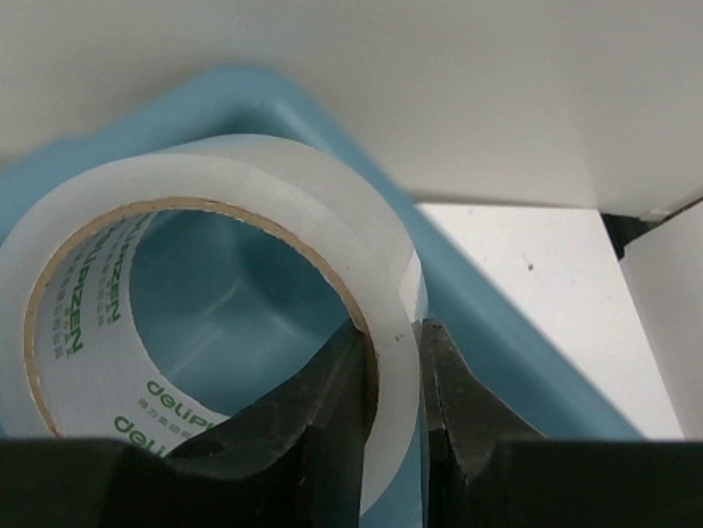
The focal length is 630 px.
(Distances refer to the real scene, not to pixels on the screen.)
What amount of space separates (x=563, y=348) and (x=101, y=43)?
29.3 centimetres

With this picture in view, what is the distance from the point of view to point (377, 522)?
0.268 meters

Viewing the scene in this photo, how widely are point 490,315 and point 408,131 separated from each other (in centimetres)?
11.4

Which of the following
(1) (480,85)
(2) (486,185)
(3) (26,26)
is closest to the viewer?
(3) (26,26)

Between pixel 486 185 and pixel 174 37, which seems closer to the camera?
pixel 174 37

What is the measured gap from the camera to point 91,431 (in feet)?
0.533

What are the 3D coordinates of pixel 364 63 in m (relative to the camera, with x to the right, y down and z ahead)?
(0.006, -0.083, 0.257)

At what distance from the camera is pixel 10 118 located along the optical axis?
0.841 feet

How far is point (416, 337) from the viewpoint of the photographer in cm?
13.0

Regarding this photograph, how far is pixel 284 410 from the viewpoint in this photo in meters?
0.091

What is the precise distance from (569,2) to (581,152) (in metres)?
0.138

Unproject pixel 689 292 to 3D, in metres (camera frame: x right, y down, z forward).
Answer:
(0.250, 0.021, 0.440)

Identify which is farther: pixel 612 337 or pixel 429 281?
pixel 612 337

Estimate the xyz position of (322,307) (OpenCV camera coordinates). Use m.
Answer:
(-0.012, 0.019, 0.280)

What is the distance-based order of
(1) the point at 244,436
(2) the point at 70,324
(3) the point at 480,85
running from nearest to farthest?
(1) the point at 244,436 < (2) the point at 70,324 < (3) the point at 480,85

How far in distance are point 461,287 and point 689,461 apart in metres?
0.210

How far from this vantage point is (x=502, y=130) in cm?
32.4

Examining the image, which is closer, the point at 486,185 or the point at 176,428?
the point at 176,428

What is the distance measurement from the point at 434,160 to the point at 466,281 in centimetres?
11.9

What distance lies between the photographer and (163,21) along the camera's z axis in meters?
0.220

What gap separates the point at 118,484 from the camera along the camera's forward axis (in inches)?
1.39

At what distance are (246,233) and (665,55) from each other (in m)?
0.213

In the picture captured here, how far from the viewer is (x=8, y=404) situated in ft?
0.494
